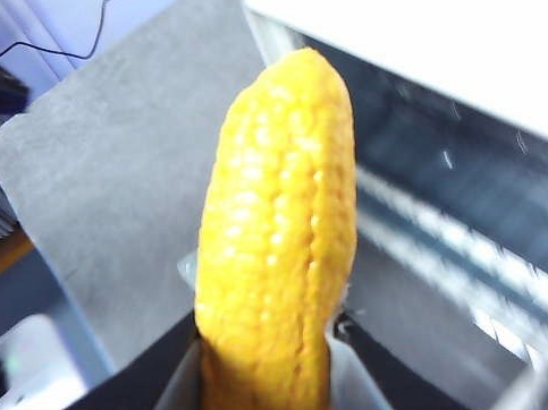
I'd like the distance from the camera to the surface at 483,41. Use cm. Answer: Estimated at 28.1 centimeters.
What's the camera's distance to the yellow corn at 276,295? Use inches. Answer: The camera is 4.1 inches from the yellow corn at 276,295.
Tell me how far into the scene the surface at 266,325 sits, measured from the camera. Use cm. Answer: Approximately 10.6 centimeters.
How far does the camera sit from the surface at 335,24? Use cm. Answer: About 34.0 centimeters.
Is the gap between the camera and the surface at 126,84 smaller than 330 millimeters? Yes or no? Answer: No.
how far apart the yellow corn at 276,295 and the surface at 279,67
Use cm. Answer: The distance is about 5.0 centimeters.
